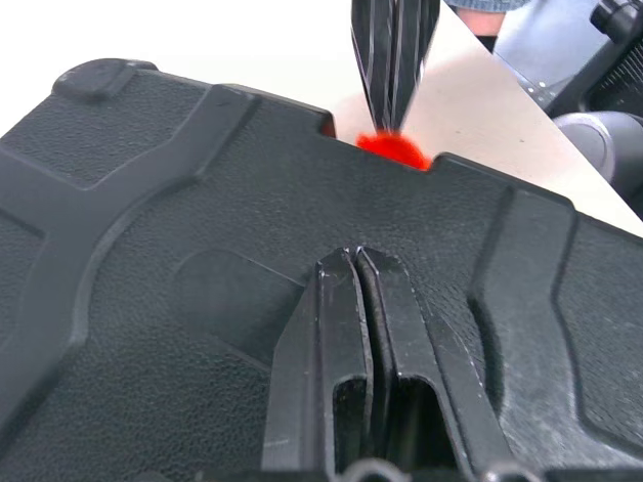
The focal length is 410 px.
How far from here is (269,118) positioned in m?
0.13

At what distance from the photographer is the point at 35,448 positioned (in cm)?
9.1

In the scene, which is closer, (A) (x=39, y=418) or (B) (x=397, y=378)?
(B) (x=397, y=378)

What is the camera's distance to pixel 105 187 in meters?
0.12

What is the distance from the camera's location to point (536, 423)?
0.08m

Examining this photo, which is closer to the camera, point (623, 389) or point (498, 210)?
point (623, 389)

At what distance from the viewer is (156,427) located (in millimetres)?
89

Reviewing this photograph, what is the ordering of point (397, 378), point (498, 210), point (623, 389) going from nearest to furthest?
point (397, 378), point (623, 389), point (498, 210)

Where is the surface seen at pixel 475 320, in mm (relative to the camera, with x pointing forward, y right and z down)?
(96, 36, 19)

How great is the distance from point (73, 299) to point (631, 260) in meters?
0.14

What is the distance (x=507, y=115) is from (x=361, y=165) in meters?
0.11

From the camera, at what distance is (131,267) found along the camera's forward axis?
108mm

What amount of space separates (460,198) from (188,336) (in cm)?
8.0

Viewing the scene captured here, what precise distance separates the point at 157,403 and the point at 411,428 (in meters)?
0.06

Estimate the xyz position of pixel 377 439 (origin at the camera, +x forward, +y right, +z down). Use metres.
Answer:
(0.064, 0.009, 0.031)

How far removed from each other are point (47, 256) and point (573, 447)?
0.452ft

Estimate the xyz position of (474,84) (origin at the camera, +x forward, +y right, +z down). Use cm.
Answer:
(19.9, 7.6, -7.7)

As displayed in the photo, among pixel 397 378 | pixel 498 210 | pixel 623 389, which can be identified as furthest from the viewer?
pixel 498 210

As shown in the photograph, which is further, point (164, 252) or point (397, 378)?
point (164, 252)

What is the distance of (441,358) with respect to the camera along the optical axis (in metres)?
0.06

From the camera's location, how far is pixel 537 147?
181 mm

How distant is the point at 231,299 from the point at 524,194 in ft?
0.27

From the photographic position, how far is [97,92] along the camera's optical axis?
151mm
